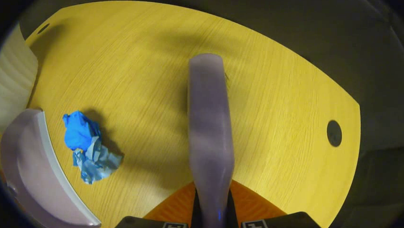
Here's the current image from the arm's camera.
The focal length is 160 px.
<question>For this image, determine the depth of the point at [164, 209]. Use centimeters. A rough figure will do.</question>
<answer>8</answer>
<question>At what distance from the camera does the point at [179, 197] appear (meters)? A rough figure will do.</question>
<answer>0.10</answer>
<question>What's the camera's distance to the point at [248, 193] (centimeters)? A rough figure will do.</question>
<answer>10</answer>
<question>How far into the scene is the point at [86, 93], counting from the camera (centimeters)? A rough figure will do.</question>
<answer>16</answer>
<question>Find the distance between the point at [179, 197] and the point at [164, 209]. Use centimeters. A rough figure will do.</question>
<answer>2</answer>
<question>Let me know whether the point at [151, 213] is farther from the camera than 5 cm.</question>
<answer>Yes.</answer>
